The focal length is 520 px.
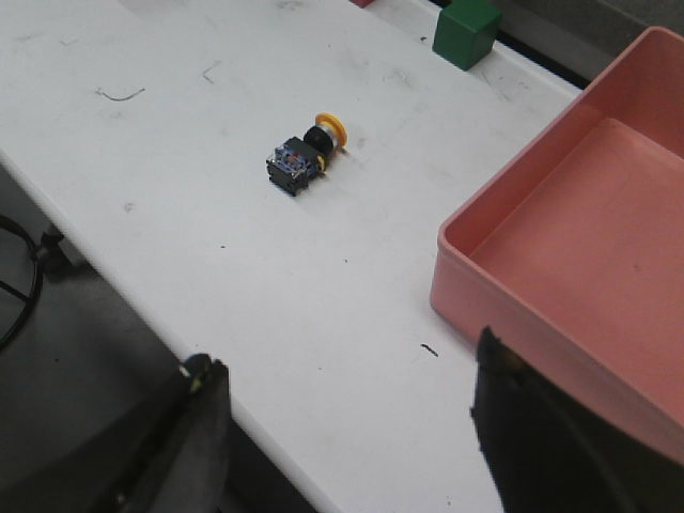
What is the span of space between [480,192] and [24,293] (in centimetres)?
122.3

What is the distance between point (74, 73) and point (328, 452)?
45.8 cm

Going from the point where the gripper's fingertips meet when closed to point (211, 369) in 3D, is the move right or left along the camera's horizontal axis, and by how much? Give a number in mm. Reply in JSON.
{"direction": "left", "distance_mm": 28}

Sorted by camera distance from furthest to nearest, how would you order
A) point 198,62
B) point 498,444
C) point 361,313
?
1. point 198,62
2. point 361,313
3. point 498,444

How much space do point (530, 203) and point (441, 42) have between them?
0.702 feet

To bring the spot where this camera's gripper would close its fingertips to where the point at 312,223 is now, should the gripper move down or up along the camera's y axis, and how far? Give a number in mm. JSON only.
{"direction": "up", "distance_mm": 50}

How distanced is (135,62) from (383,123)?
0.273 metres

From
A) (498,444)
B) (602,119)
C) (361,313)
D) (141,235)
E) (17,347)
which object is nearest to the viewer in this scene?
(498,444)

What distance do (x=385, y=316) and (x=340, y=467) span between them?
0.119 meters

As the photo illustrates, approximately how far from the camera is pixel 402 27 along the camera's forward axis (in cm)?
61.1

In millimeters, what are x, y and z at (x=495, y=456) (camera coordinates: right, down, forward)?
(30, 41, 103)

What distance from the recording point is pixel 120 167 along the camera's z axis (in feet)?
1.619

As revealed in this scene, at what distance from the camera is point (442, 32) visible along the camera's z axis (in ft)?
1.853

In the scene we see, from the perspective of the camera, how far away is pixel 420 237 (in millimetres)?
467

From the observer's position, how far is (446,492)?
360mm

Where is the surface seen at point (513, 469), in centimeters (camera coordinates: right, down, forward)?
(3.1, 4.0, 9.4)

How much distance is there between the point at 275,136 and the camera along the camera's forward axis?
1.716ft

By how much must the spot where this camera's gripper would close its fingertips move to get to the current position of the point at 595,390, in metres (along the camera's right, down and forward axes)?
(0.156, 0.059, 0.212)

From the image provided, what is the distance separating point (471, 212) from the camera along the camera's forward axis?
0.373 meters

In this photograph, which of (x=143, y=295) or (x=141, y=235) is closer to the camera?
(x=143, y=295)

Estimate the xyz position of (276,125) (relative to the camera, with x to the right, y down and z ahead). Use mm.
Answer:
(-63, -119, 530)

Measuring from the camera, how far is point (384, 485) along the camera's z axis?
0.361 m

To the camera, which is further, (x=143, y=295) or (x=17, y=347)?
(x=17, y=347)

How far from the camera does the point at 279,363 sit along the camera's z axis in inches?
15.85

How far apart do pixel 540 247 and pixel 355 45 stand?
0.306 meters

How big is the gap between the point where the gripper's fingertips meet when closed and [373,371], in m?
0.294

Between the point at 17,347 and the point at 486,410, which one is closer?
the point at 486,410
